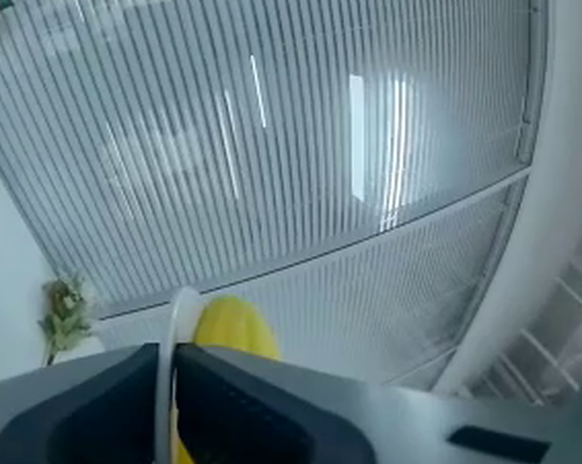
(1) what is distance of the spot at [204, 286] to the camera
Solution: About 80.0 cm from the camera.
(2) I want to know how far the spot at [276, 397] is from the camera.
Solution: About 7.7 cm from the camera.
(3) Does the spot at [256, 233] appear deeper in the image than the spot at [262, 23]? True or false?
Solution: True
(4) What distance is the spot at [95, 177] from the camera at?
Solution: The camera is 52.2 cm from the spot at [95, 177].
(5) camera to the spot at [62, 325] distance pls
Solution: Estimated at 46.7 cm.
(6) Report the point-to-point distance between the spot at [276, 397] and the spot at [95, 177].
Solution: About 60.3 cm, straight-line.
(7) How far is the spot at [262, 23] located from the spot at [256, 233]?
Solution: I'd say 47.1 cm.
